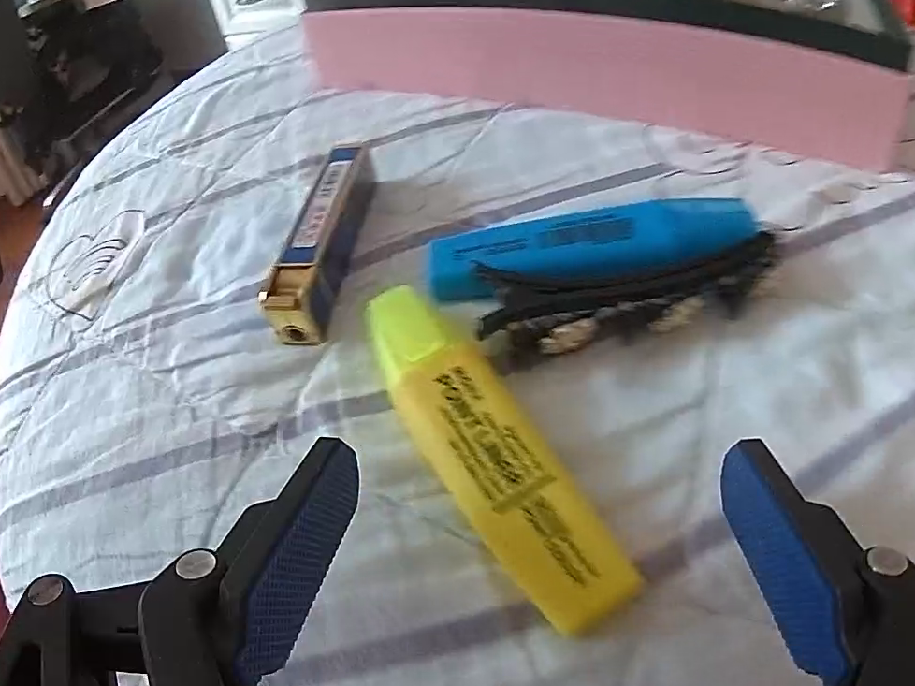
**If the blue marker near x=638, y=238 stays put, which way does the yellow marker near x=472, y=432 go to reach it, right or left?**
right

**relative to the yellow marker near x=472, y=432, is the black hair clip down or up in the photo**
up

**On screen, relative to the blue marker near x=638, y=238, is the yellow marker near x=472, y=432 up or down?**
down

**width of the yellow marker near x=472, y=432 more than 0.4 inches?**
yes

